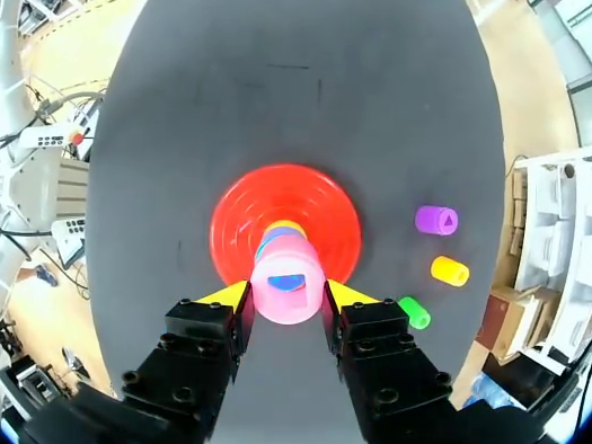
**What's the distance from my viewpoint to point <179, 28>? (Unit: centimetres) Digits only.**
24

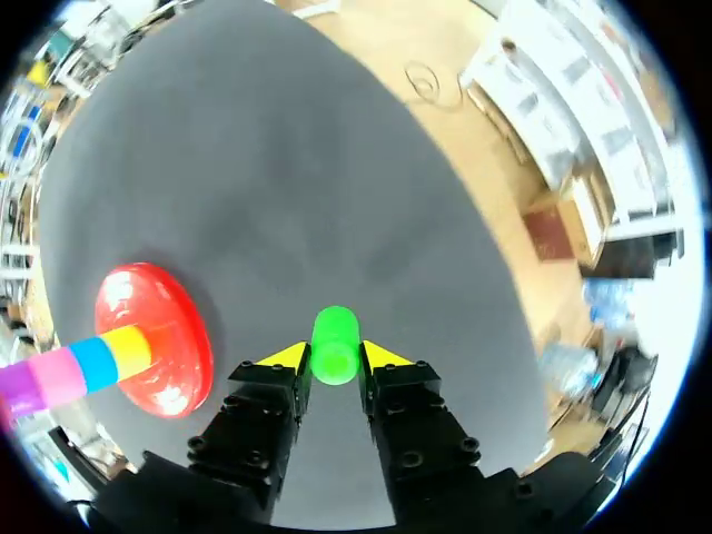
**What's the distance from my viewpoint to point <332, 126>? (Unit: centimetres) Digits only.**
19

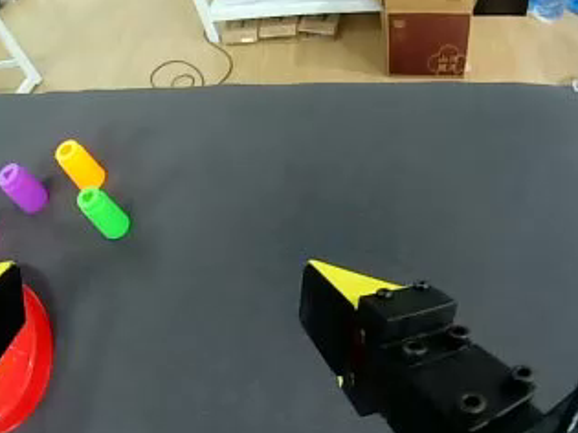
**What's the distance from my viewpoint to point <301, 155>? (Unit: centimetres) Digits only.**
35

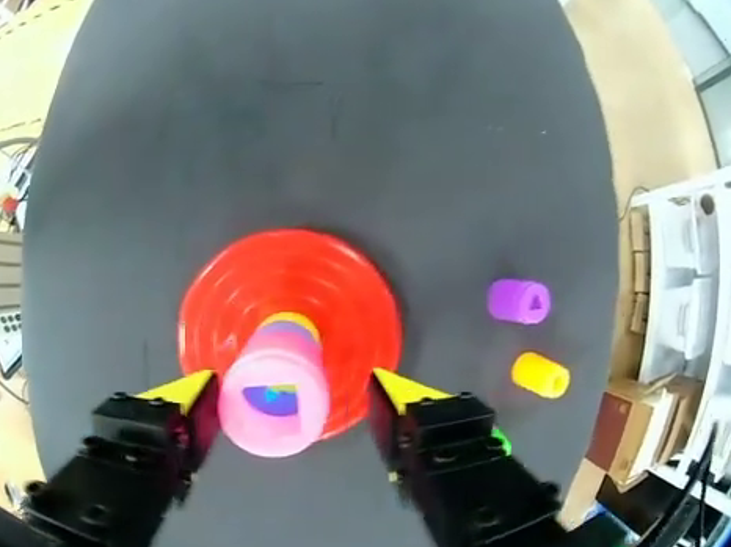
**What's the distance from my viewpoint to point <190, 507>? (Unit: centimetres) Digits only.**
25

